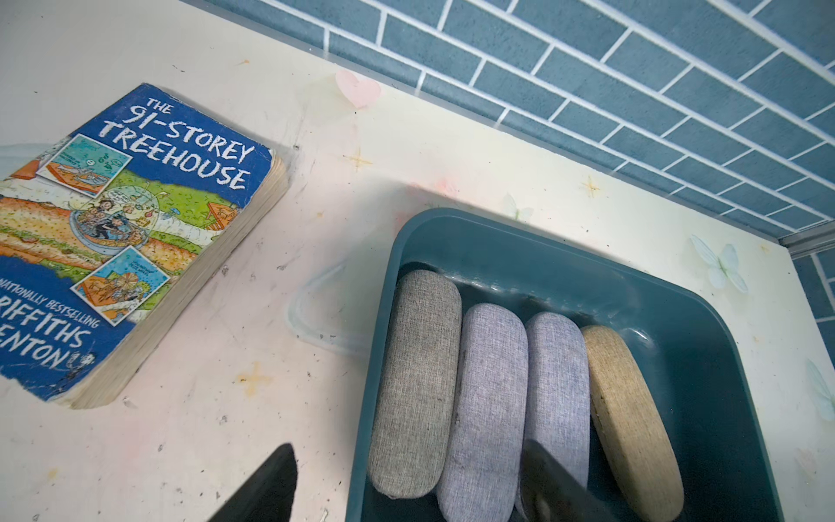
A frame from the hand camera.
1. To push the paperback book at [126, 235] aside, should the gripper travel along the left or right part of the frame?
Left
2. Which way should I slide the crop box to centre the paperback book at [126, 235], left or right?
Left
